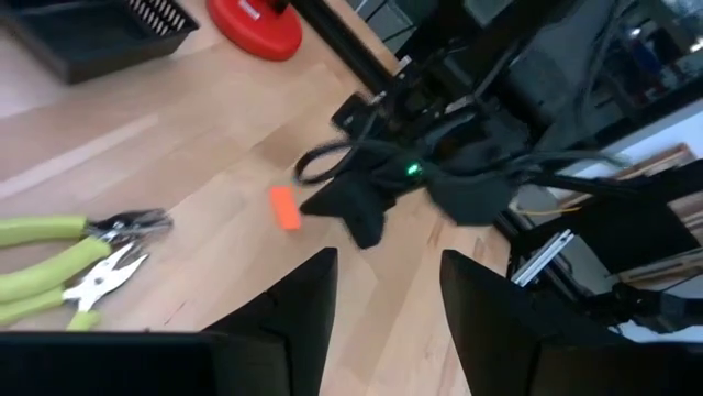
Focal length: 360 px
Q: In the camera view, is neither 'the gripper is left of the orange eraser' nor 'the orange eraser is right of the gripper' false?
1: no
2: yes
A: 1: no
Q: If the gripper's lateral error is its position minus the orange eraser's, with leftward positive in the camera view, is that error positive or negative?
1: negative
2: positive
A: 1: negative
